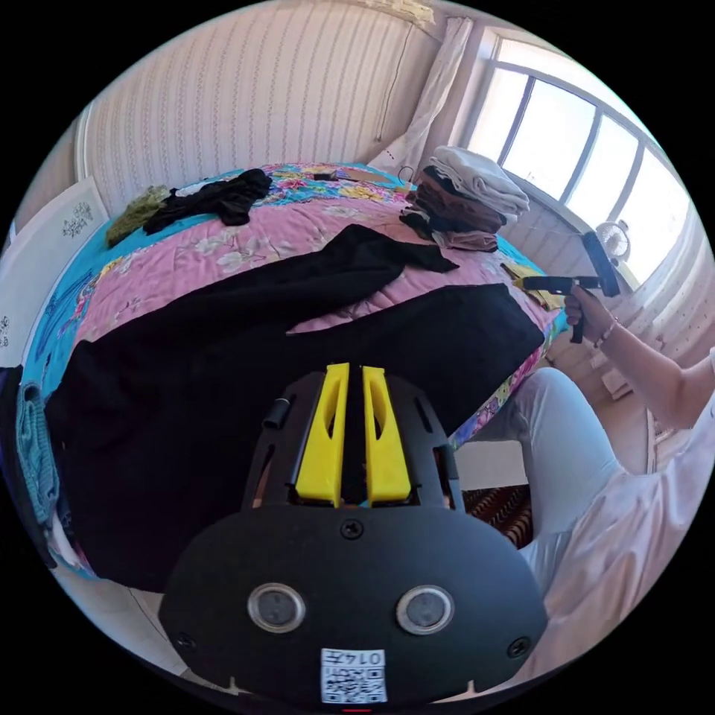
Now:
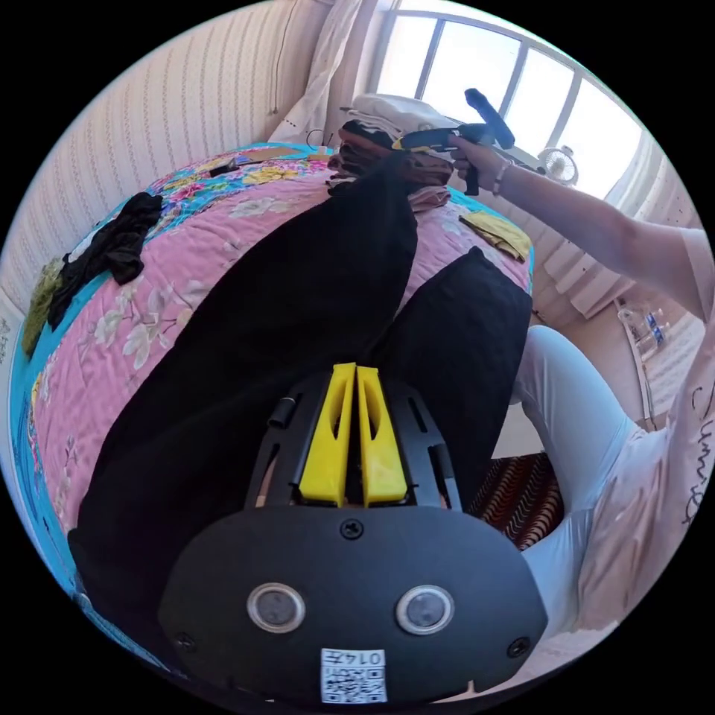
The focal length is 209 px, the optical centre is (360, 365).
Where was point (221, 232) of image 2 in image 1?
[313, 219]
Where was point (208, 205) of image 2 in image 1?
[308, 200]
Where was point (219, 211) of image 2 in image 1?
[315, 206]
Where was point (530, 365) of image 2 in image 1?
[532, 393]
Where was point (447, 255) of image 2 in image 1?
[474, 281]
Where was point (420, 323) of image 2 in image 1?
[430, 307]
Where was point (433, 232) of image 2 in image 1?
[471, 265]
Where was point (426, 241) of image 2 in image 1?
[461, 269]
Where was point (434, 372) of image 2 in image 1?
[429, 336]
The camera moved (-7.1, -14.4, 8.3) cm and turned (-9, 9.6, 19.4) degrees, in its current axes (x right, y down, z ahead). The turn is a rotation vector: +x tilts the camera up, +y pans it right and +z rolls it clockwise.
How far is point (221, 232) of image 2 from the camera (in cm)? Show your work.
Match in image 1: (313, 219)
Lens distortion: too large to triangulate
Depth by eye ~ 37.1 cm
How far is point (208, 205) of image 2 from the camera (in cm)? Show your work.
Match in image 1: (308, 200)
Lens distortion: too large to triangulate
Depth by eye ~ 44.9 cm
